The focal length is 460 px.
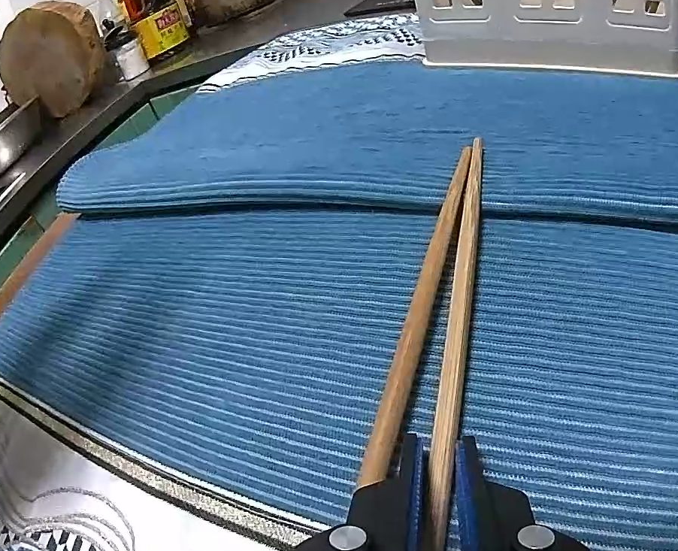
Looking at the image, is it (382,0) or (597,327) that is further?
(382,0)

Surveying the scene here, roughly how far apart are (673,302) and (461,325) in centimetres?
7.7

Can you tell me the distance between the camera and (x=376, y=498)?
0.288 feet

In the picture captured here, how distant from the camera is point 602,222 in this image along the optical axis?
16.6 cm

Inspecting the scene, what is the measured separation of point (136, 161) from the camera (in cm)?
33.3

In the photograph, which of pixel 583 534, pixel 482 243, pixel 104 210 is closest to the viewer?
pixel 583 534

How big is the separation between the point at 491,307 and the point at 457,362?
0.028 m

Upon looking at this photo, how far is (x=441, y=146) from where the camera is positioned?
22.4 cm

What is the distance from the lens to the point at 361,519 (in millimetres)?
82

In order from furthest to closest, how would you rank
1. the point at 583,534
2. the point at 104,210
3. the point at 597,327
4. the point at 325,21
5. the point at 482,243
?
the point at 325,21, the point at 104,210, the point at 482,243, the point at 597,327, the point at 583,534

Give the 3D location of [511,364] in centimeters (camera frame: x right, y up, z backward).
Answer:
(5.4, -2.7, -13.5)

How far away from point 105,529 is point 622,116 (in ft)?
1.014

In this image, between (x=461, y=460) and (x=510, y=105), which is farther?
(x=510, y=105)

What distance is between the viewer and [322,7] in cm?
80.0

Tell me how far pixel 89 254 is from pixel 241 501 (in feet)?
0.757

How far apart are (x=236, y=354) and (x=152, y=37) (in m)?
0.982

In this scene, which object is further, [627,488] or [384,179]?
[384,179]

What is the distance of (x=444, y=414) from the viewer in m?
0.126

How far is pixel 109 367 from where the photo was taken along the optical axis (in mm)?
198

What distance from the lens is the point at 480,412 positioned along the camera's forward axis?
0.127m

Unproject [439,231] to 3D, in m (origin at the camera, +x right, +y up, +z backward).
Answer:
(0.039, 0.018, -0.179)

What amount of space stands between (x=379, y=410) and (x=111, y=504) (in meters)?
0.110

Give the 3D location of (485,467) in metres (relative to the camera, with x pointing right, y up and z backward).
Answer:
(0.039, -0.053, -0.115)
